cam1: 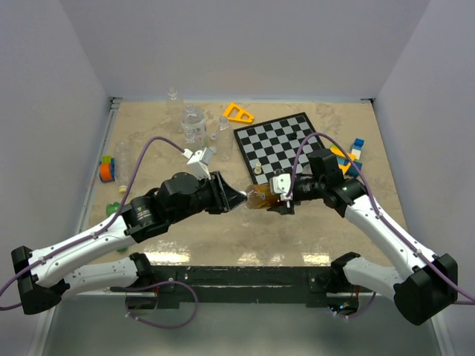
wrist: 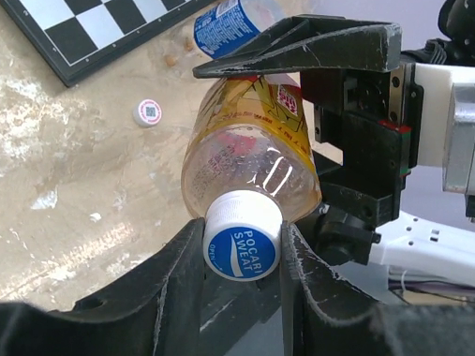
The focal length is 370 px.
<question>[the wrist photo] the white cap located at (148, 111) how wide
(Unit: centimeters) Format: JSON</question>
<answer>{"answer_cm": 3.1}</answer>
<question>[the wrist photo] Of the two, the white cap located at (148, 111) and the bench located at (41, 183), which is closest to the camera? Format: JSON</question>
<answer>{"answer": "bench"}</answer>
